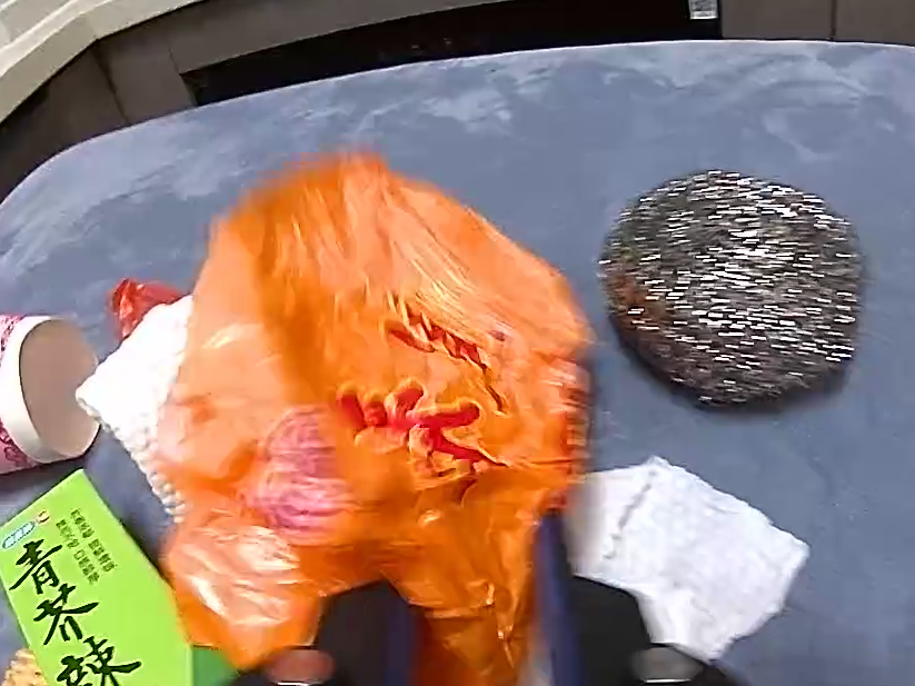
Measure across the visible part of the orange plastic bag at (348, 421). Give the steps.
Real span ≈ 8.1 cm
Endpoints: (176, 374), (575, 485)
Span in pixels = sqrt((575 - 176)^2 + (485 - 374)^2) = 414 px
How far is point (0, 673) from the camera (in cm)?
16.4
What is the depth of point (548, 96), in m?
0.328
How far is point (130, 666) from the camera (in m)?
0.121
